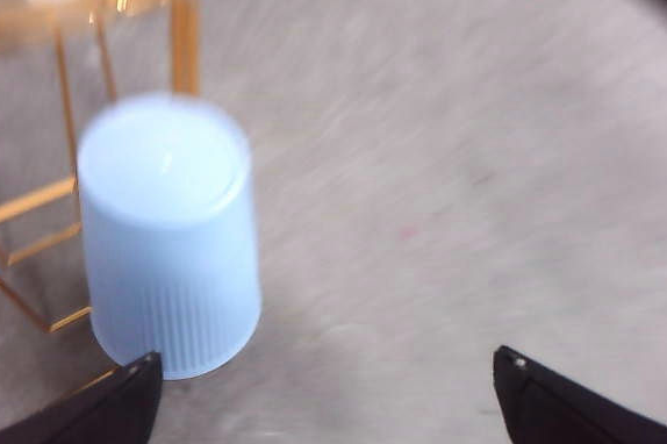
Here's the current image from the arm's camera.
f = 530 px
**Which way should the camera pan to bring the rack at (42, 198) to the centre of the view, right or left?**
left

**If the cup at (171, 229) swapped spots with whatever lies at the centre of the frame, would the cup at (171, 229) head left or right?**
right

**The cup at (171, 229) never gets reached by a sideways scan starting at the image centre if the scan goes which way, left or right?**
right

